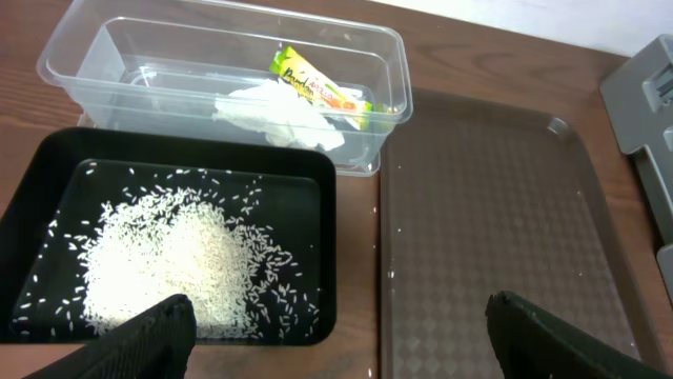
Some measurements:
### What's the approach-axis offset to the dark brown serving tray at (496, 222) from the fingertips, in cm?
about 27.4 centimetres

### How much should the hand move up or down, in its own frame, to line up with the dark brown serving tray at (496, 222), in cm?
down by 13.9 centimetres

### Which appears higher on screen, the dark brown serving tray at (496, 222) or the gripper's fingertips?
the dark brown serving tray at (496, 222)

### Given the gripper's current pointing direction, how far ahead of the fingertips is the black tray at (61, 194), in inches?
about 8.5 inches

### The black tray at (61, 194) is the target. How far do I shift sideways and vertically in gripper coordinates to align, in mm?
left by 264 millimetres, down by 73 millimetres

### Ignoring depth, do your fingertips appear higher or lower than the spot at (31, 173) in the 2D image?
lower

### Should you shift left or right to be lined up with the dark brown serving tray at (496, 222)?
right

